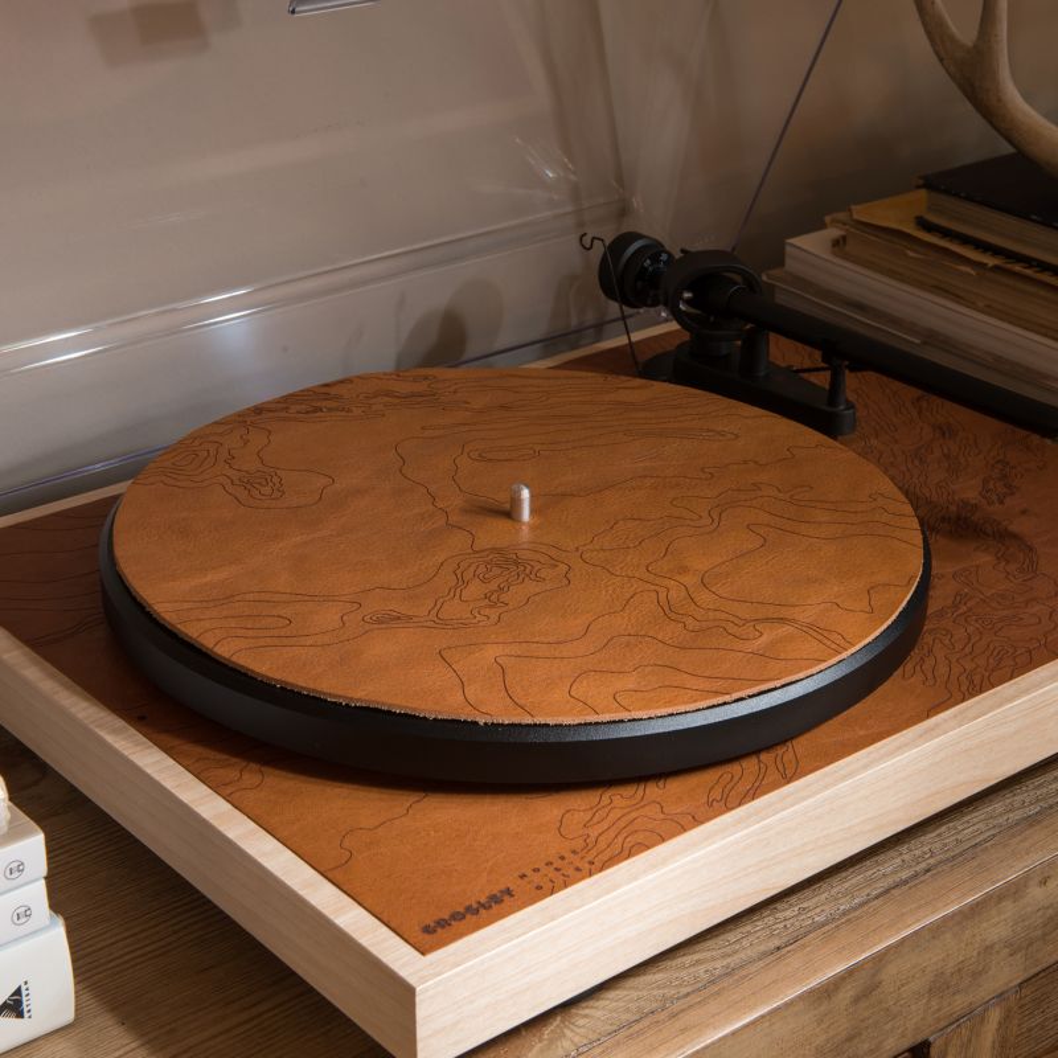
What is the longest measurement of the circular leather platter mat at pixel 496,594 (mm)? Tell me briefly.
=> That's around 292 mm.
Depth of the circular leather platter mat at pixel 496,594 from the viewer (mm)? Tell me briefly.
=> It's about 822 mm away.
